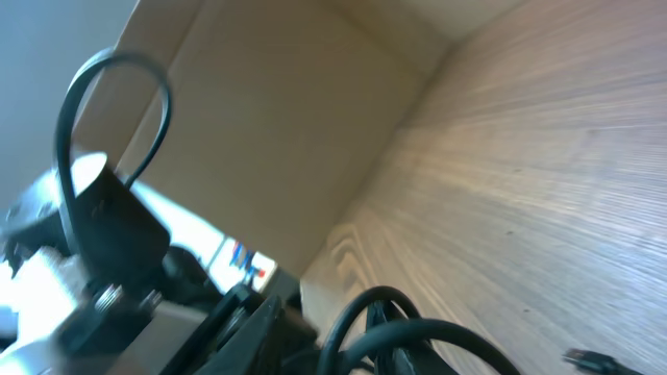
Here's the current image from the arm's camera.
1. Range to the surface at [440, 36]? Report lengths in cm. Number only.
89.8
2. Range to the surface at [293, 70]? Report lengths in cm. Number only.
89.3
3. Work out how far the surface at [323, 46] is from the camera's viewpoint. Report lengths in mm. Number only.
889
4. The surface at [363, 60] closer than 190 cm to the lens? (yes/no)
yes
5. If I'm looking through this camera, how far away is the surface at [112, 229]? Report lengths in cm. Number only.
16.5
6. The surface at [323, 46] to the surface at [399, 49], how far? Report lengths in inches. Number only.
8.0
